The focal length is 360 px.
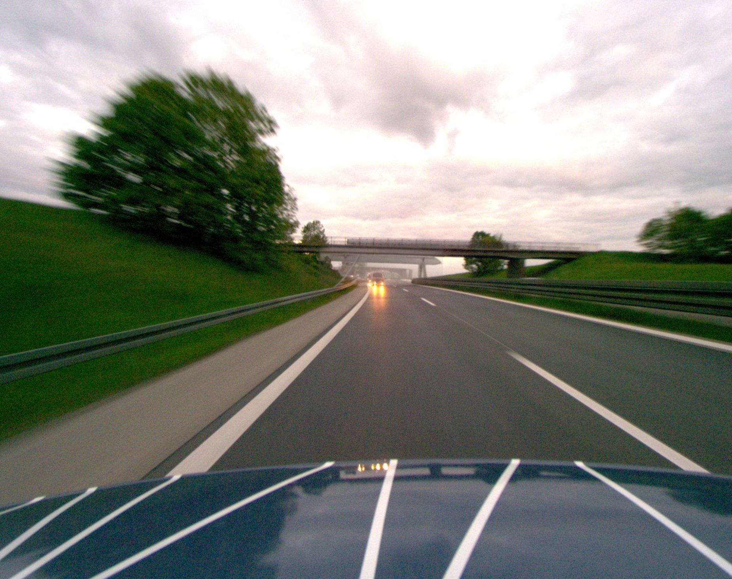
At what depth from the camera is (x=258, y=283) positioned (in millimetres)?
24364

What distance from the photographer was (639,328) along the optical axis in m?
9.85

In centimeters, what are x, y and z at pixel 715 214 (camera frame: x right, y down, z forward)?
(4876, -1035, 4605)

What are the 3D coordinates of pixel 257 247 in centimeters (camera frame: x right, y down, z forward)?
(-815, -321, 2836)

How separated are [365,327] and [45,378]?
8181mm

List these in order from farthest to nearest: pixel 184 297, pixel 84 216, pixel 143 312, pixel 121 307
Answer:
1. pixel 84 216
2. pixel 184 297
3. pixel 143 312
4. pixel 121 307

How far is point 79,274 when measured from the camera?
1226 centimetres

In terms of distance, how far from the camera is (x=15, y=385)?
14.6 ft

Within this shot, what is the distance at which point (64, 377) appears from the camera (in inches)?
200

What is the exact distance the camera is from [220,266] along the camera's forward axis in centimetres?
2427

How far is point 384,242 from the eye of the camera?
57.3 meters

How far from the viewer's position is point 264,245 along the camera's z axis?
2880 centimetres

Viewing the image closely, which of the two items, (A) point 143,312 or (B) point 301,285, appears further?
(B) point 301,285

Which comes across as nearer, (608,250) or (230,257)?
(230,257)

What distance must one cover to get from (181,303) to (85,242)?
5489 mm

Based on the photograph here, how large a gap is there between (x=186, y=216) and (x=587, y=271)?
4591 cm

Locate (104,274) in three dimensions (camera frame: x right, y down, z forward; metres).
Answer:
(-9.18, -0.56, 13.60)

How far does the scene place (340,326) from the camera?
489 inches

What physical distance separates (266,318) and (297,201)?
3068 centimetres

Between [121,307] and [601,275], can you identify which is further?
[601,275]

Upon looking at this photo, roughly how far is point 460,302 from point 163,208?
2003 cm

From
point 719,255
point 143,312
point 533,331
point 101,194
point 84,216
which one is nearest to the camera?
point 533,331

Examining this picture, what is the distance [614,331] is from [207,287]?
1677 centimetres
